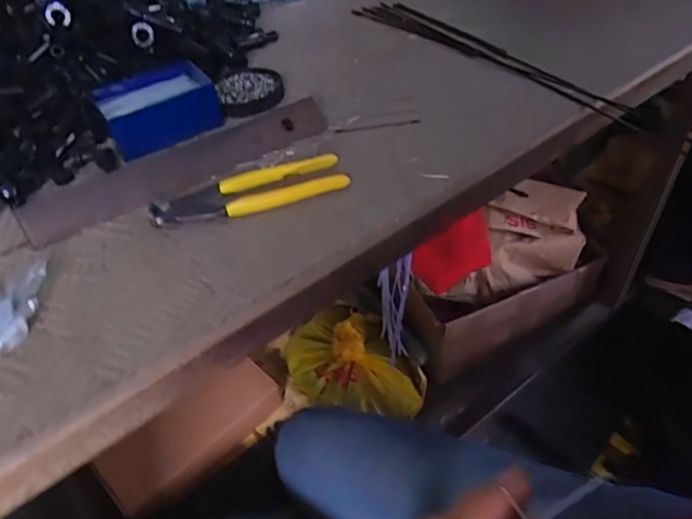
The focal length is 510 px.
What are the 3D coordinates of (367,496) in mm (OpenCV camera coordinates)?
(19, 210, 455)

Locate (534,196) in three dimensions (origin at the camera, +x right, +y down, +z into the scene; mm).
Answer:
(396, -132, 1080)

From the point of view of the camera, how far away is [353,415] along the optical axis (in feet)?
1.696

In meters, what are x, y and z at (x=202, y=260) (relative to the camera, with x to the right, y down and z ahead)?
(-0.110, 0.001, 0.394)

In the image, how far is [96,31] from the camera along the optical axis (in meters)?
0.596

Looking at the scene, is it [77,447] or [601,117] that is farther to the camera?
[601,117]

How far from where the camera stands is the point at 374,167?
18.13 inches

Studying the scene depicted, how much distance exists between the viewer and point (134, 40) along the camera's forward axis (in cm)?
60.3

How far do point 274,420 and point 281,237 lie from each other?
33.06 inches

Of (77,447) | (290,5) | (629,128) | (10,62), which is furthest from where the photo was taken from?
(629,128)

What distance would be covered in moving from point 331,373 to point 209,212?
77.0cm

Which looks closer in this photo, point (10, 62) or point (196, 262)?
point (196, 262)

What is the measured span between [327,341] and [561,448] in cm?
55.6

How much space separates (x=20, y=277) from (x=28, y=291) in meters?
0.013

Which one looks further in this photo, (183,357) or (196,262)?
(196,262)

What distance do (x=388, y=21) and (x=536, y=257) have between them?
24.58 inches

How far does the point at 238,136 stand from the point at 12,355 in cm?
26.7

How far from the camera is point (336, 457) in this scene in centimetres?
47.6

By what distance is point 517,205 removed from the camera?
1.077 meters

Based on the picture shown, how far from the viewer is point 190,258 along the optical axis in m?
0.398

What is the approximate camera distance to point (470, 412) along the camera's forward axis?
3.774 feet

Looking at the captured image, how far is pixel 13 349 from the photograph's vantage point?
1.154 feet

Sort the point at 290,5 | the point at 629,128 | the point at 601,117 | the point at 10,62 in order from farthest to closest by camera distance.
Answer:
the point at 629,128
the point at 290,5
the point at 10,62
the point at 601,117
